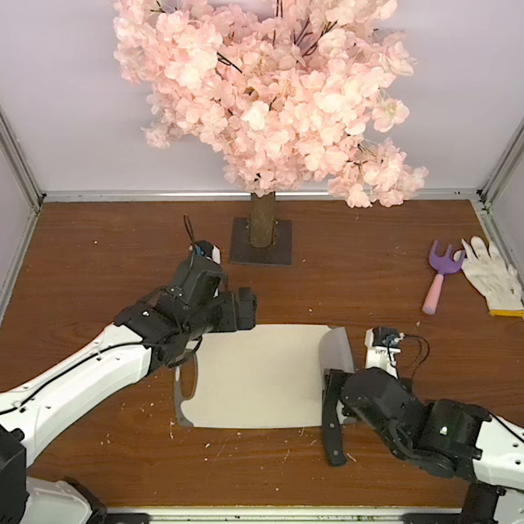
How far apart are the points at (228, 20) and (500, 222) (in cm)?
89.1
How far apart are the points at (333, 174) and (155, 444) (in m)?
0.56
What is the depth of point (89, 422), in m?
0.52
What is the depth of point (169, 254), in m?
1.13
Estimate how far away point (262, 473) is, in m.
0.82
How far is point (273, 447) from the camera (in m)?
0.84
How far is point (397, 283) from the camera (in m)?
1.07
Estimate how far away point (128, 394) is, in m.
0.91
